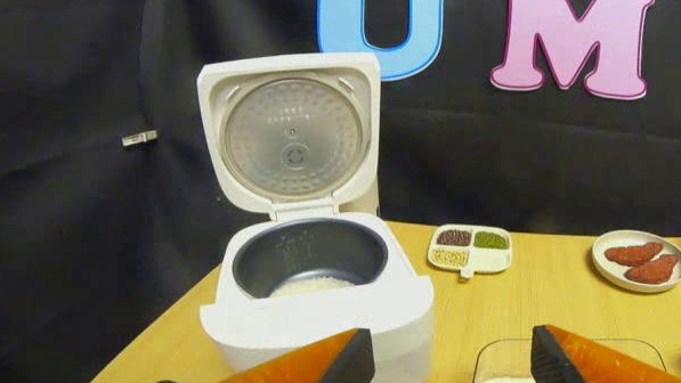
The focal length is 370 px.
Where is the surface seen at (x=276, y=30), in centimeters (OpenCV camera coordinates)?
(-18.3, -44.0, 81.9)

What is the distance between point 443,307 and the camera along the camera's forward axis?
0.53 metres

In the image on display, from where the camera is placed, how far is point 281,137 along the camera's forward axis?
1.622ft

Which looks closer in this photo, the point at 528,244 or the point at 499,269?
the point at 499,269

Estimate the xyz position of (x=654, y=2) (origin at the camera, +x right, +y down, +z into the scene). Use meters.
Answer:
(0.613, -0.452, 0.442)

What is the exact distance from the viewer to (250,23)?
820mm

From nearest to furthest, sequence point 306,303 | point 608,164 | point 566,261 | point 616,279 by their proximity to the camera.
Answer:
point 306,303 → point 616,279 → point 566,261 → point 608,164

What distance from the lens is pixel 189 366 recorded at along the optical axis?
0.45m

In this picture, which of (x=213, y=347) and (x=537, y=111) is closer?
(x=213, y=347)

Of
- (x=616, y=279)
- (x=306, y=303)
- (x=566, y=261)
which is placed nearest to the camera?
(x=306, y=303)

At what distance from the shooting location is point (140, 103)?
0.89 meters

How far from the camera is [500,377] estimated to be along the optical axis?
0.35m

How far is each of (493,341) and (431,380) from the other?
113 mm

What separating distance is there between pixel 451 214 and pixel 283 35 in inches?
25.31

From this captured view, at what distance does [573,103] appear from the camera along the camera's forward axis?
61.9 cm

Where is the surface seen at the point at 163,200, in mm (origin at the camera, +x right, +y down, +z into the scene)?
(-531, 36, 992)

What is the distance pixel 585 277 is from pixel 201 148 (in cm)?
99.1

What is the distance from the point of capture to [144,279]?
93.2 centimetres

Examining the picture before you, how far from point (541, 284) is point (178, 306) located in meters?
0.64

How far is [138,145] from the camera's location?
903mm

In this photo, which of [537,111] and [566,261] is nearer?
[566,261]

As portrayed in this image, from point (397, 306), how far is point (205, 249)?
907mm

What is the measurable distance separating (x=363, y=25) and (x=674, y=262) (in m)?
0.86
